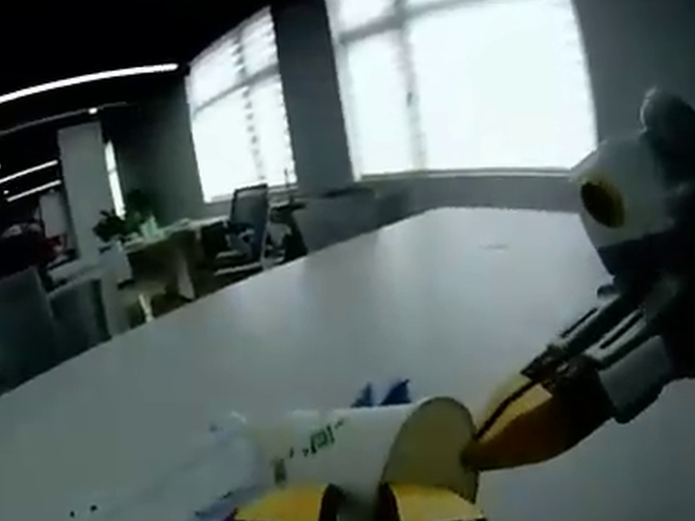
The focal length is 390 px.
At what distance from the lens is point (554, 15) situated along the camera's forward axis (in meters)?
1.470

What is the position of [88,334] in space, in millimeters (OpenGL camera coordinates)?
(-834, -210, -1010)

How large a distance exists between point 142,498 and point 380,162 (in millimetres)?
2413

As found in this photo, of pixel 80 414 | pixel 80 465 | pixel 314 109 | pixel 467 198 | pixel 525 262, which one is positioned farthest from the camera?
pixel 314 109

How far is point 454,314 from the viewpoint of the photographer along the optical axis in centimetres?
66.9

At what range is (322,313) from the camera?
2.581 feet

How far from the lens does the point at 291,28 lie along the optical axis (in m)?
2.551

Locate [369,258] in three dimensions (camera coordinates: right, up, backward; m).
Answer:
(0.062, 0.005, -1.108)

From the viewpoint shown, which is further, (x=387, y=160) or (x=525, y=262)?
(x=387, y=160)

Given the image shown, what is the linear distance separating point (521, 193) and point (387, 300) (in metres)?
1.503

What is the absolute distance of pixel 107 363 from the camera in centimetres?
73.3

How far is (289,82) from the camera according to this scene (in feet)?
9.043

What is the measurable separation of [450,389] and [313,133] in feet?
8.576

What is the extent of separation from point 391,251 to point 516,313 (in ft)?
1.823

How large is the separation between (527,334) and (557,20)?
1.817 metres

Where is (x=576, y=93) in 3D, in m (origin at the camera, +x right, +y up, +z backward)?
(1.130, 0.889, -1.578)

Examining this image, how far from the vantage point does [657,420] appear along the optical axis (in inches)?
11.88

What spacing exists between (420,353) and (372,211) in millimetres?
1879

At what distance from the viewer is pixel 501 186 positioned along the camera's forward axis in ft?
6.568

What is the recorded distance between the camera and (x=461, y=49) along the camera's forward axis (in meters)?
1.882

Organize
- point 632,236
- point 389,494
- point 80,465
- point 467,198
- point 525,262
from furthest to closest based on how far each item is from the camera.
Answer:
point 467,198 → point 525,262 → point 80,465 → point 632,236 → point 389,494

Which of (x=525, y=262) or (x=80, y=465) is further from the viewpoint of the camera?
(x=525, y=262)

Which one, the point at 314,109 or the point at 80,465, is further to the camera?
the point at 314,109
